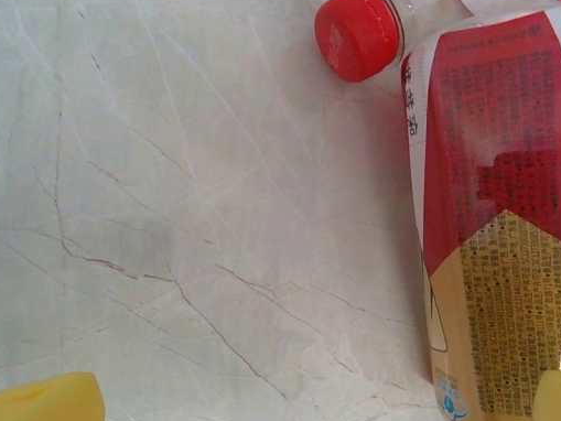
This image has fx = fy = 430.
From the camera's angle, does the bottle at (513, 95) head right if it's pushed at the red cap at (358, 40)?
No.
Is the bottle at (513, 95)'s center x pixel coordinate greater than the red cap at (358, 40)'s?
Yes.
